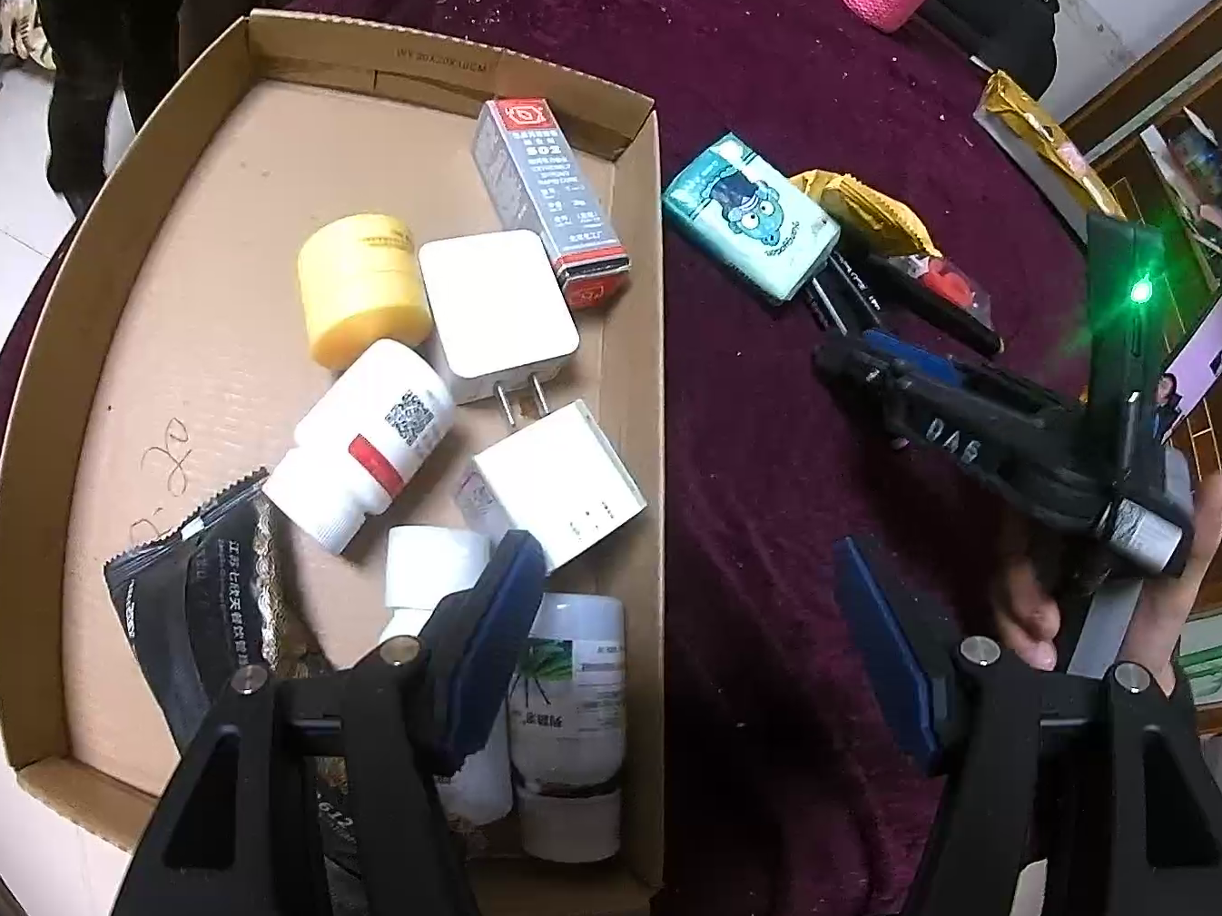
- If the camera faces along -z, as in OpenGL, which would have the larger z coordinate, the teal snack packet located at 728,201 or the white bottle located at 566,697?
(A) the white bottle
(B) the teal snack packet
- (A) the white bottle
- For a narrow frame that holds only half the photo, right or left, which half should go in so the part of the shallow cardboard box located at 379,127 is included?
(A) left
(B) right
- (A) left
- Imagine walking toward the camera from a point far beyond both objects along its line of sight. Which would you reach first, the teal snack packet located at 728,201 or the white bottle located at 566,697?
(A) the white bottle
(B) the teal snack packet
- (B) the teal snack packet
